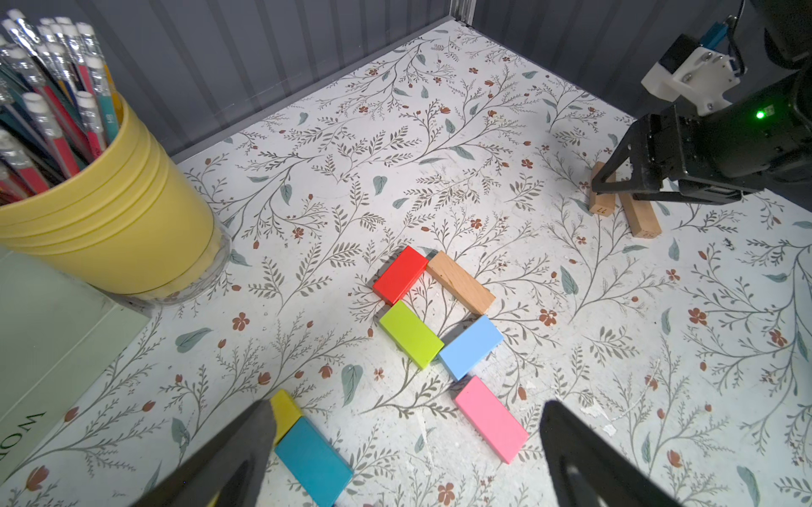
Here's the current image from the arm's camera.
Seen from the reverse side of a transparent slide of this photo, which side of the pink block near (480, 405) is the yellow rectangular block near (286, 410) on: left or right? right
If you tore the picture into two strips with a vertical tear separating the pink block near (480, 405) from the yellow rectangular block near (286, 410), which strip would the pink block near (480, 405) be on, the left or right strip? right
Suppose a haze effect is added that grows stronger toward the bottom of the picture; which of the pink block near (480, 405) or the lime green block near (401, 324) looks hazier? the pink block
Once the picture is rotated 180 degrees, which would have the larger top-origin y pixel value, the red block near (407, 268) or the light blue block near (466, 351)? the red block
